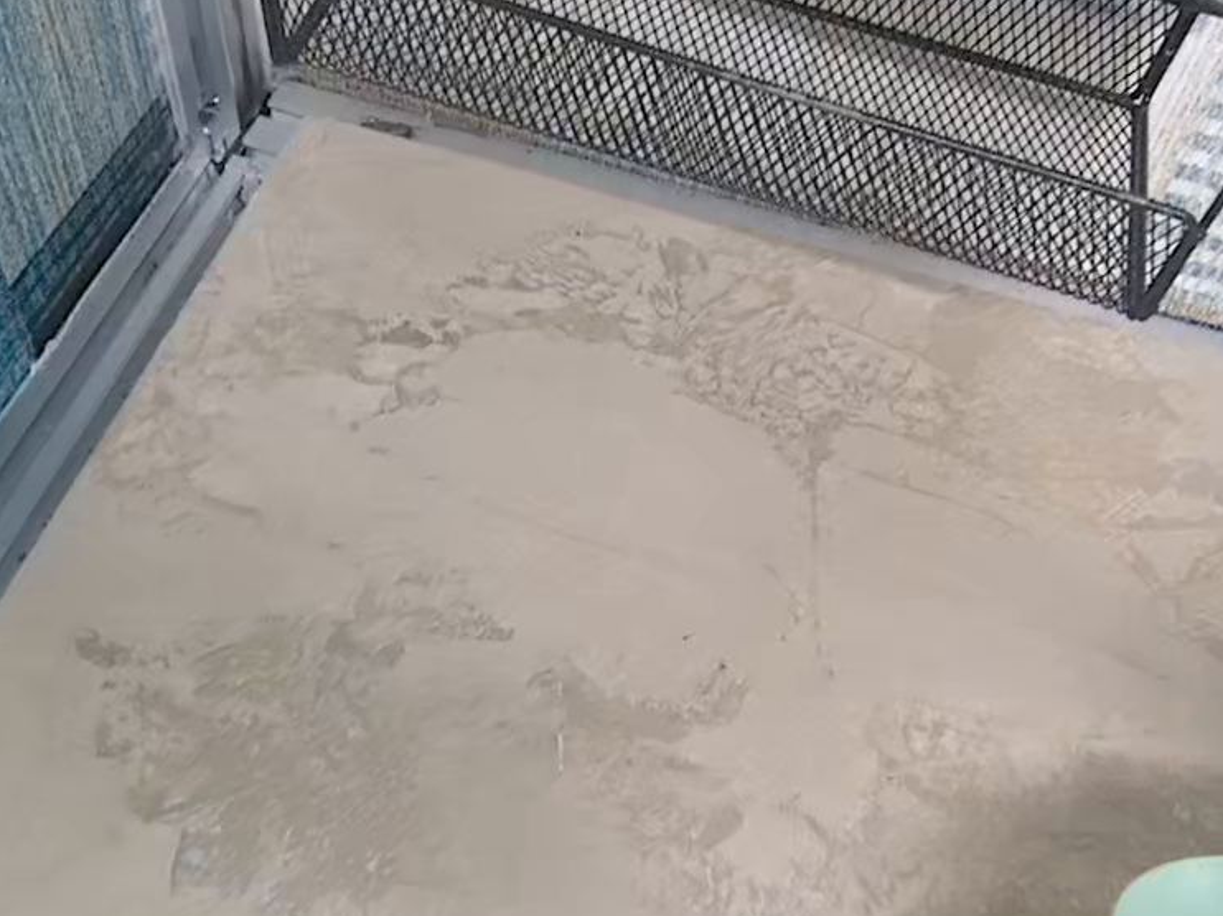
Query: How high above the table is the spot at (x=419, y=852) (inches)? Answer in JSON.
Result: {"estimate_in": 0}
